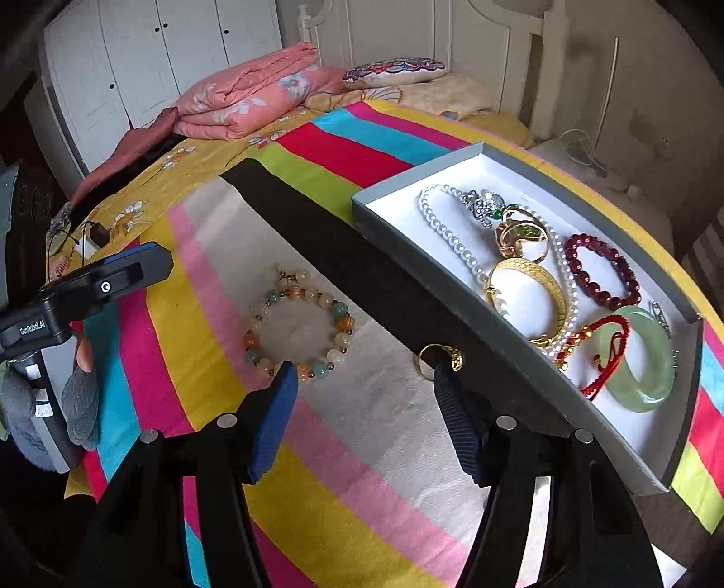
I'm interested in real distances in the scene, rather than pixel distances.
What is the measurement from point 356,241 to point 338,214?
3.8 cm

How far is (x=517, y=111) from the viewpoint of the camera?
0.713 metres

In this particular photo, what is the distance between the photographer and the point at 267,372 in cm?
15.2

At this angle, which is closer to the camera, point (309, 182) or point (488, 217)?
point (488, 217)

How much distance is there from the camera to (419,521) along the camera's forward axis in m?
0.101

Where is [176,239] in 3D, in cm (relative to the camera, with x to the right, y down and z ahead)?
(-19.3, -6.1, 23.5)

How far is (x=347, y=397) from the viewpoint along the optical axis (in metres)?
0.141

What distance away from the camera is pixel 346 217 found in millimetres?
222

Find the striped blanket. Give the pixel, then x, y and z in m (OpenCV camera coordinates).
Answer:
(362,452), at (-0.001, 0.077, 0.124)

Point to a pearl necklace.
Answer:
[446,231]

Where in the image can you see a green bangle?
[640, 360]

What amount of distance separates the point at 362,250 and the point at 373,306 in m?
0.048

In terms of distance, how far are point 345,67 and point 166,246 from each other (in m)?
1.561

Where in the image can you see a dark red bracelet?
(602,272)

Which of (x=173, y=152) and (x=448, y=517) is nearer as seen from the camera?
(x=448, y=517)

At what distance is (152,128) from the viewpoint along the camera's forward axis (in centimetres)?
78.6

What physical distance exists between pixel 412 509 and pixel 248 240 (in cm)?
22.5

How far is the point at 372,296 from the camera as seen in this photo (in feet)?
0.577

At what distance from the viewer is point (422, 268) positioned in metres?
0.162

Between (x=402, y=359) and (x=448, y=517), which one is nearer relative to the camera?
(x=448, y=517)

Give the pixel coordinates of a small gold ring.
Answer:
(435, 358)

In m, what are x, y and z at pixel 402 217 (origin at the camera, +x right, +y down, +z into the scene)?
(0.030, -0.063, 0.209)

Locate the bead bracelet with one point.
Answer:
(299,328)
